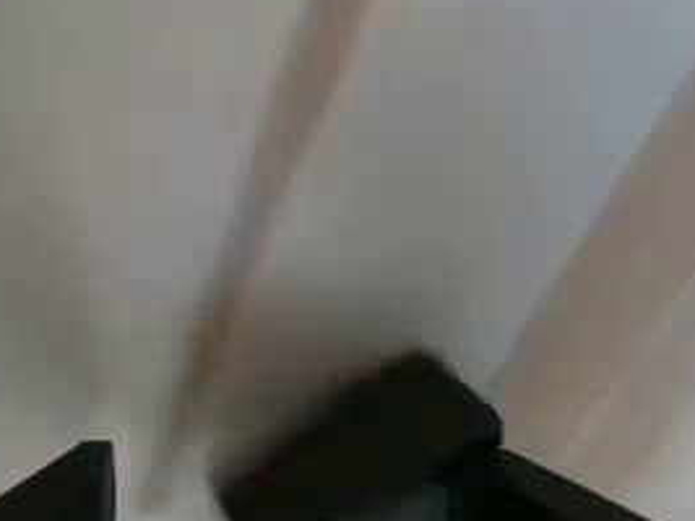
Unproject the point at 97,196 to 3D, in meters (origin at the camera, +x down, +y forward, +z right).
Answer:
(-0.007, 0.093, -0.028)

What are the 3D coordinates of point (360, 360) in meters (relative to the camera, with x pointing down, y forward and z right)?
(0.014, 0.119, 0.001)

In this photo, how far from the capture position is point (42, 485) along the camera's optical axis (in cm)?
8.4

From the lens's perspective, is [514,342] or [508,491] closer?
[508,491]

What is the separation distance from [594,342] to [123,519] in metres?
0.077

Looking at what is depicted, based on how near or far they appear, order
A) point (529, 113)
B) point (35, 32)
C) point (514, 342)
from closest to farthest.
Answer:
point (35, 32) < point (529, 113) < point (514, 342)

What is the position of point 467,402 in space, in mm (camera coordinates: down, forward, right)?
(19, 113, 15)

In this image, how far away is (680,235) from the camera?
11.9 cm

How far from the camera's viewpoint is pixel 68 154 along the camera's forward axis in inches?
3.51

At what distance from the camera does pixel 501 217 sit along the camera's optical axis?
10.9 centimetres

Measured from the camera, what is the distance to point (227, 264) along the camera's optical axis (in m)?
0.103

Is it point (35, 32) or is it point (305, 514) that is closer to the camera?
point (35, 32)

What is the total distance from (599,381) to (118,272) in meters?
0.076

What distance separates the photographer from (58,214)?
0.093m

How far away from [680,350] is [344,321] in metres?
0.054

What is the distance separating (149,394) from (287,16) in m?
0.055

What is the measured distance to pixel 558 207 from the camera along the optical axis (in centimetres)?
11.0

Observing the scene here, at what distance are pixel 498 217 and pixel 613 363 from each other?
0.037 metres

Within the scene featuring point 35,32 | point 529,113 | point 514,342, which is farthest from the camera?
point 514,342

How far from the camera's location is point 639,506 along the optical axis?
0.526 ft

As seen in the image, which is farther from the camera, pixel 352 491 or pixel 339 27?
pixel 352 491

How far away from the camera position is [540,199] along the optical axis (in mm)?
109

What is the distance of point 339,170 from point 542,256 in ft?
0.105
